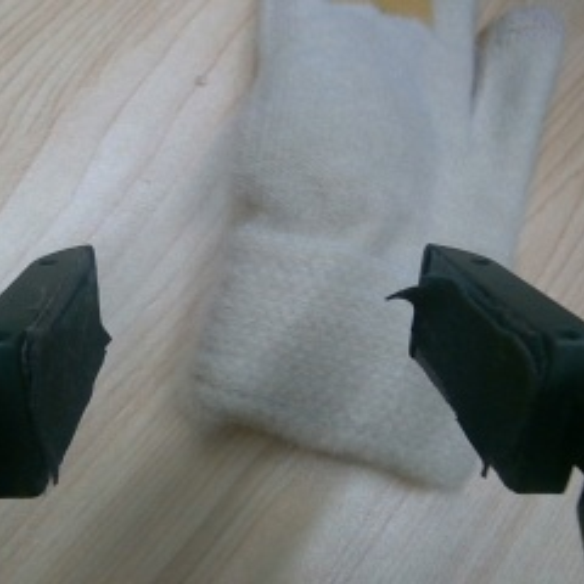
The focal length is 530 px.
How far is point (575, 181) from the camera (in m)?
0.17
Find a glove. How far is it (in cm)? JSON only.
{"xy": [385, 127], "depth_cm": 15.9}
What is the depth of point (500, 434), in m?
0.08
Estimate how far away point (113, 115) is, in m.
0.17
